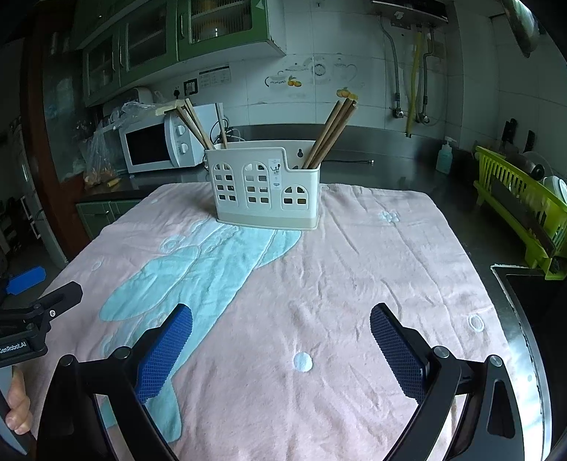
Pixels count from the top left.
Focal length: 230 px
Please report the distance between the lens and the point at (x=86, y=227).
Estimated at 93.6 centimetres.

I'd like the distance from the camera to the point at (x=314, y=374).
About 18.2 centimetres.

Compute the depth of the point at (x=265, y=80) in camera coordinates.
91.6 centimetres, roughly.

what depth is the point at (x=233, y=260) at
It's roughly 33.0 centimetres from the lens.

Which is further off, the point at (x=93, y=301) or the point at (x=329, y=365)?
It's the point at (x=93, y=301).

